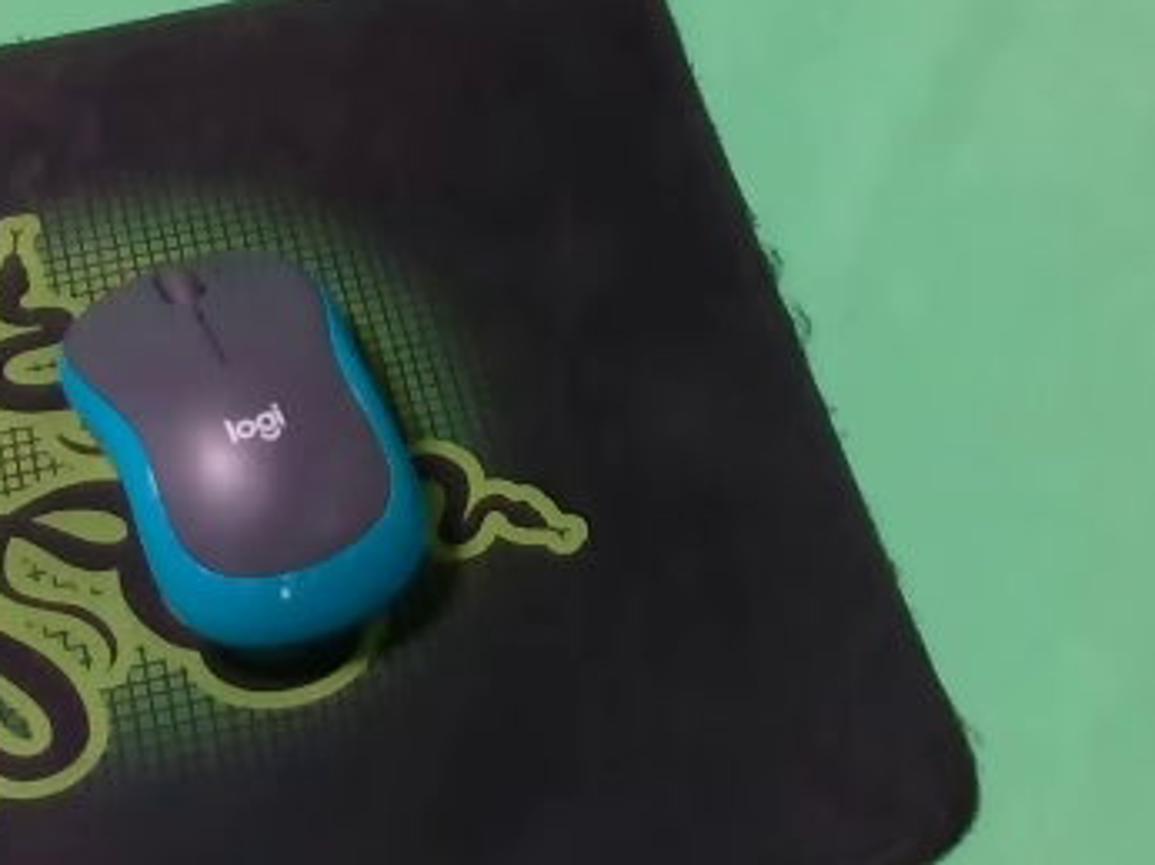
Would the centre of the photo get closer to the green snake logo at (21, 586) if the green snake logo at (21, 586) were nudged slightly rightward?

yes

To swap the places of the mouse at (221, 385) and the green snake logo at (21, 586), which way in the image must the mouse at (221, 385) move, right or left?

left

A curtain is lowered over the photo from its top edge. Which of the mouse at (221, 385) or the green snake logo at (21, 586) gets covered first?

the mouse

